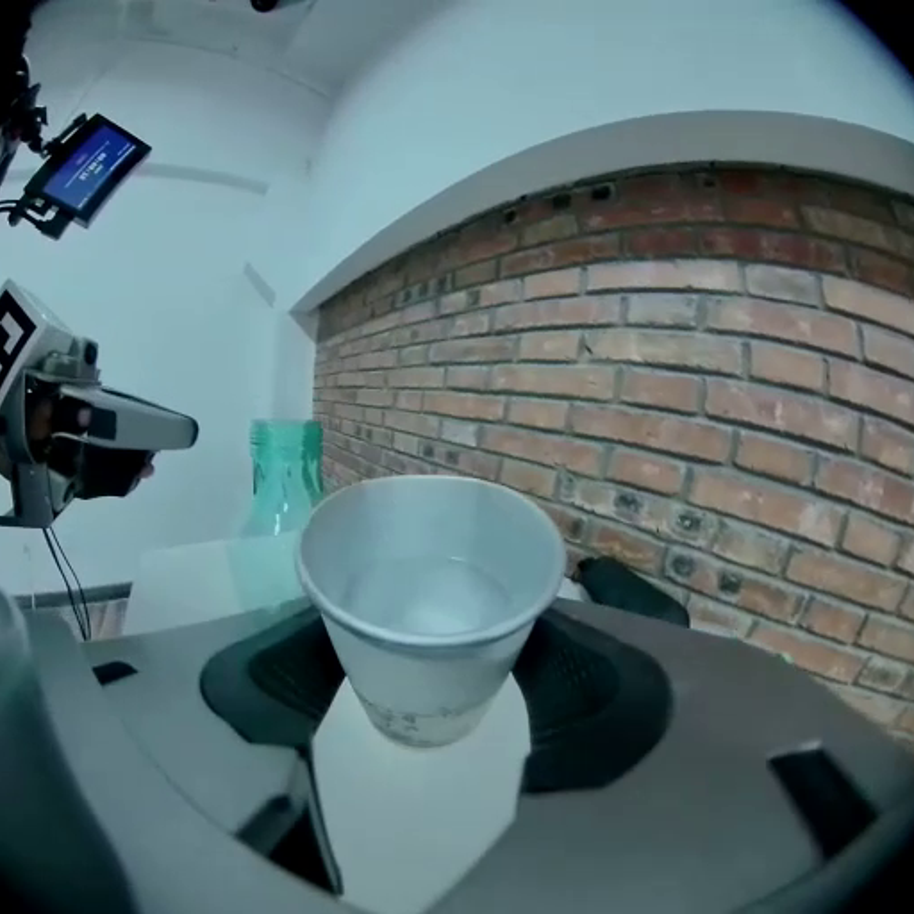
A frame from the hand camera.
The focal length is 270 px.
how far between the jar @ (281, 473) and the cup @ (429, 600)
I need it in m. Answer in JSON. Answer: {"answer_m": 0.164}
What's the actual width across the jar (m)? Answer in JSON. Answer: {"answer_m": 0.059}
Is it the jar or the cup that's closer to the camera? Answer in JSON. Answer: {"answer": "cup"}
